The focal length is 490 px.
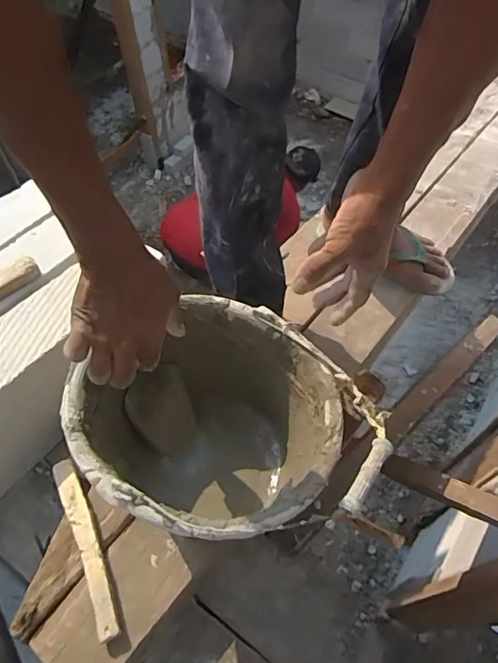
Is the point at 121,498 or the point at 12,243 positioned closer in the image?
the point at 121,498

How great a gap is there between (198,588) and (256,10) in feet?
2.29

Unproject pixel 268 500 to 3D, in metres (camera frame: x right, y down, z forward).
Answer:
(0.026, 0.223, 0.653)

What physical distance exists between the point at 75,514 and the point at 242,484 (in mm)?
221

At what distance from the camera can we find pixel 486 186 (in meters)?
1.05

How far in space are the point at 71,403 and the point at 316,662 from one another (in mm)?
448

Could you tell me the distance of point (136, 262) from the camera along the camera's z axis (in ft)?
1.53

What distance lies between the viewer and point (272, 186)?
59.8 centimetres

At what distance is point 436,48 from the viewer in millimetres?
360

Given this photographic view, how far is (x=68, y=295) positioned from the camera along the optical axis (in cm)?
71.0

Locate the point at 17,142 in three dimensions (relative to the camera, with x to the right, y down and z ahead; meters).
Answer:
(-0.187, -0.152, 0.389)

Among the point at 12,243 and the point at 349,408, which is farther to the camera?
the point at 12,243

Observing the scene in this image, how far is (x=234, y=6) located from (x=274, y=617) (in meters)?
0.72

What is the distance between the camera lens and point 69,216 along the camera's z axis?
429mm

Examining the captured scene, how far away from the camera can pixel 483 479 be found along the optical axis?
1.72 metres

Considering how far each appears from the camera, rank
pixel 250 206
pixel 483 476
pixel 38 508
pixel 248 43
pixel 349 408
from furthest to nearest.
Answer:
1. pixel 483 476
2. pixel 38 508
3. pixel 250 206
4. pixel 349 408
5. pixel 248 43

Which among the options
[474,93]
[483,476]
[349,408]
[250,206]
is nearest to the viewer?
[474,93]

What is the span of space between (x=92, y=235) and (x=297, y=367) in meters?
0.27

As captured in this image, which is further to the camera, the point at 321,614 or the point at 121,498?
the point at 321,614

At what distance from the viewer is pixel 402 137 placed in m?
0.40

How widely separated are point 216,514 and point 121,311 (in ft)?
1.04

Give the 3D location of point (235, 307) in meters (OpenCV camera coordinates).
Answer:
(-0.016, -0.030, 0.594)

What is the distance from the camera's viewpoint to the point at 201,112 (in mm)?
547
